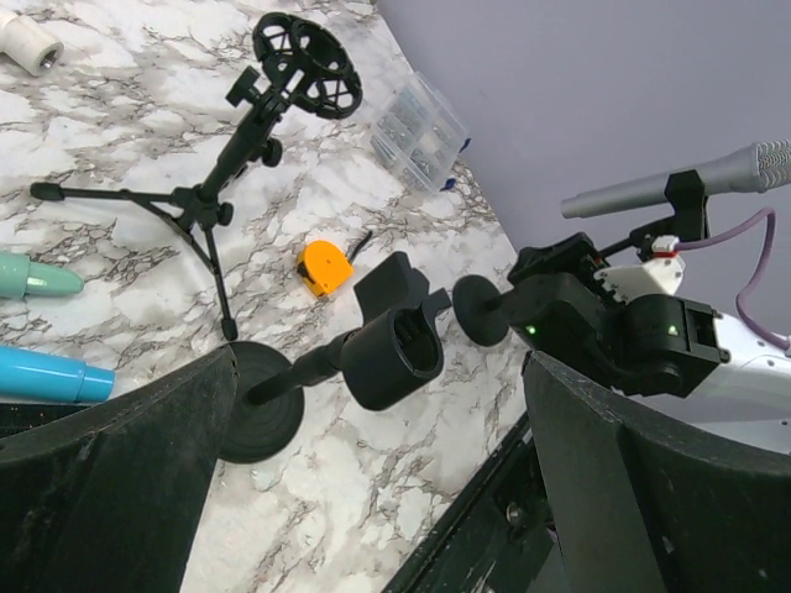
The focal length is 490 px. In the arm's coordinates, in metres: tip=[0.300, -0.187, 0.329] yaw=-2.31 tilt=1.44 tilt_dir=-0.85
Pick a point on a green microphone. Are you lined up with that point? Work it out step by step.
Green microphone: pixel (22, 277)
Going straight down, the gripper lands at: (130, 490)
Gap right in the picture: about -0.111 m
Gap up in the picture: about 0.126 m
Picture right, in the arm's axes = (cos(yaw), sin(yaw)) = (cos(-2.31), sin(-2.31)) = (-0.674, -0.739)
Picture up, in the arm's axes = (-sin(yaw), cos(yaw)) = (0.739, -0.674)
Move = gap right * picture right + gap up * picture up = -0.111 * (-0.674, -0.739) + 0.126 * (0.739, -0.674) = (0.168, -0.003) m
Goal = tip + move = (0.300, -0.187) + (0.168, -0.003) = (0.468, -0.190) m
Length of the move = sqrt(0.168^2 + (-0.003)^2) = 0.168 m
Lined up (within 0.02 m)? 0.168 >= 0.02, so no
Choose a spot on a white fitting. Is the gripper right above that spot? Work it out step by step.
White fitting: pixel (33, 48)
Going straight down, the gripper lands at: (130, 490)
Gap right in the picture: about -0.168 m
Gap up in the picture: about 0.323 m
Picture right, in the arm's axes = (cos(yaw), sin(yaw)) = (cos(-2.31), sin(-2.31)) = (-0.674, -0.739)
Picture up, in the arm's axes = (-sin(yaw), cos(yaw)) = (0.739, -0.674)
Move = gap right * picture right + gap up * picture up = -0.168 * (-0.674, -0.739) + 0.323 * (0.739, -0.674) = (0.352, -0.094) m
Goal = tip + move = (0.300, -0.187) + (0.352, -0.094) = (0.652, -0.281) m
Length of the move = sqrt(0.352^2 + (-0.094)^2) = 0.364 m
Lined up (within 0.02 m)? 0.364 >= 0.02, so no
